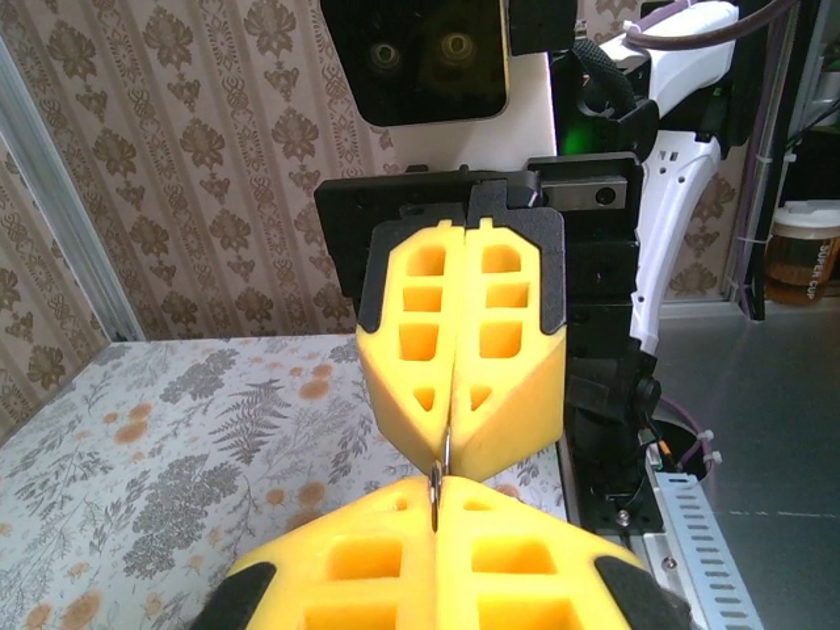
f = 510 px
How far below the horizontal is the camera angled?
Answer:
31 deg
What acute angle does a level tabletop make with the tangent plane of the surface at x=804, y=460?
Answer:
0 deg
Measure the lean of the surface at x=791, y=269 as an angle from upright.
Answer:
1 deg
